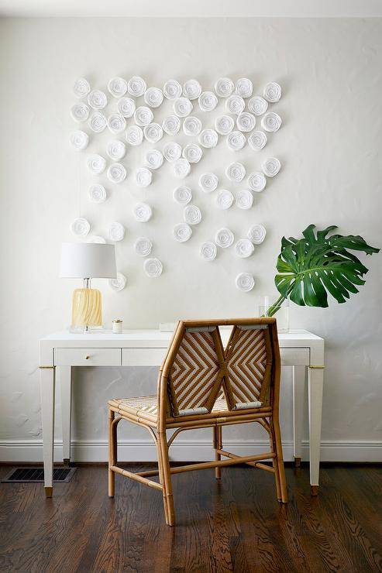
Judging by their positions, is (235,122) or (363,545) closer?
(363,545)

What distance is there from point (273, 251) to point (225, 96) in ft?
3.07

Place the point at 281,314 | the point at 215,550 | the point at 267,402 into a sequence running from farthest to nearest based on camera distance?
the point at 281,314, the point at 267,402, the point at 215,550

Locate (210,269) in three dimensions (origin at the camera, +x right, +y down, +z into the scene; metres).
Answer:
(0.11, -0.10, 3.48)

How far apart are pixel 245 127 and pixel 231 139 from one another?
11cm

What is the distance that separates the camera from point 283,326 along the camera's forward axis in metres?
3.28

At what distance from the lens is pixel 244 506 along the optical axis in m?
2.75

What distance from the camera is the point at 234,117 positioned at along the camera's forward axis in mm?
3475

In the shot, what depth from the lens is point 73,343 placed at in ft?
9.64

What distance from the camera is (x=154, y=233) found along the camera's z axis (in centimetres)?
349

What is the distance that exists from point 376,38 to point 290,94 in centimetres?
59

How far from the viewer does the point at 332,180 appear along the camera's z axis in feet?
11.4

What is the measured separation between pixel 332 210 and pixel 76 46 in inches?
69.6

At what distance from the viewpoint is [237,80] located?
3.47m

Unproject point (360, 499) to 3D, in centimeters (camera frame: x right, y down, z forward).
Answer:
(81, 102, 286)

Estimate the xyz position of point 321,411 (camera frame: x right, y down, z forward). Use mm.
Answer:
(648, 623, 2986)

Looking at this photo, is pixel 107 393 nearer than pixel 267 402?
No

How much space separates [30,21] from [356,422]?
9.87 ft

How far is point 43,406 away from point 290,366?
142 centimetres

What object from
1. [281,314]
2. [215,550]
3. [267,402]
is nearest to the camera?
[215,550]

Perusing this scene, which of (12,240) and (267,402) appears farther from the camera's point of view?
(12,240)

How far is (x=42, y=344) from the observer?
2.94m

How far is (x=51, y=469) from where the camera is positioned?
293 cm
